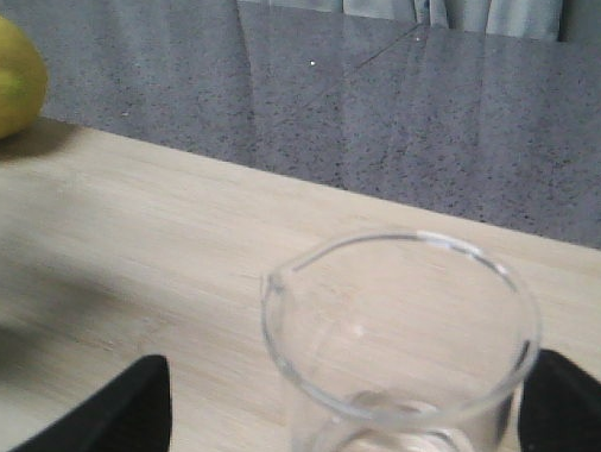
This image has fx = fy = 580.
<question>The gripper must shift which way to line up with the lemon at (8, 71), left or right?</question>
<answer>Hmm, left.</answer>
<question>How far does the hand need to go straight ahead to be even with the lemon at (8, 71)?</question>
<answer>0.173 m more.</answer>
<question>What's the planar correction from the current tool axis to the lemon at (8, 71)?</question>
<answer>Shift 0.152 m to the left and 0.047 m up.</answer>
